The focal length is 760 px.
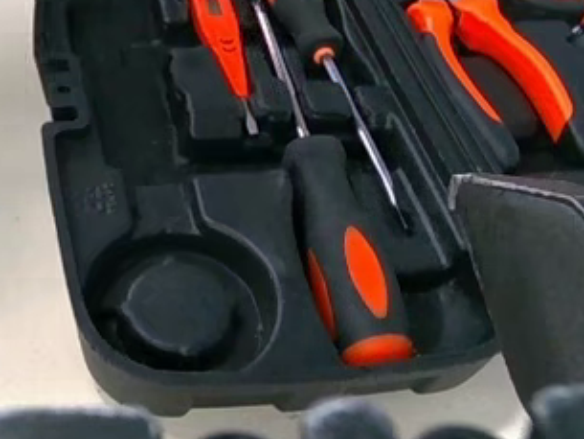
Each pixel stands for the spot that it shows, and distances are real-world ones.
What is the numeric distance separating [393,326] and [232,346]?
1.80 inches

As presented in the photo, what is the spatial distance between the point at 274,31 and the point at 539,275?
0.247 metres

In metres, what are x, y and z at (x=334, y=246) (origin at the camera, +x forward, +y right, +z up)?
(0.239, 0.012, -0.008)

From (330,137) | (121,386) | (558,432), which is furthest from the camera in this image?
(330,137)

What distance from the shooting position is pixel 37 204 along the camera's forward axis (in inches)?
9.97

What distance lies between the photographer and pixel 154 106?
10.95 inches

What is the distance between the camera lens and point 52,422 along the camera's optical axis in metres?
0.049

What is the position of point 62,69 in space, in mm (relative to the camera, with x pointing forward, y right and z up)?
(266, -83, 55)

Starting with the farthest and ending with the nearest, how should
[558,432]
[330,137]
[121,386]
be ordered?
[330,137] > [121,386] > [558,432]

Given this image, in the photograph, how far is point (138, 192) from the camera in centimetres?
24.3

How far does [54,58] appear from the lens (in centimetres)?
26.2

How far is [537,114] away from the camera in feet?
1.019

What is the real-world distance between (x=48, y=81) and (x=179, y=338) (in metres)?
0.108

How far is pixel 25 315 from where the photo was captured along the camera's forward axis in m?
0.224

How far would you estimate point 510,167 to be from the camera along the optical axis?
280 mm

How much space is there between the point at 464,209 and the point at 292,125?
0.584ft

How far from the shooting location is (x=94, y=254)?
0.717ft

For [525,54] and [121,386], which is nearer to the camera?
[121,386]

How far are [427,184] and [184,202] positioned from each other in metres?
0.083

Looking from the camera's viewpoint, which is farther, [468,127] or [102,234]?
[468,127]

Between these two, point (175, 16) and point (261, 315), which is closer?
point (261, 315)

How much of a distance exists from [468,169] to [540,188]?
0.190 meters

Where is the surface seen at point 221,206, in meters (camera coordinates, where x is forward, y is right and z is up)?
(0.242, -0.023, 0.005)
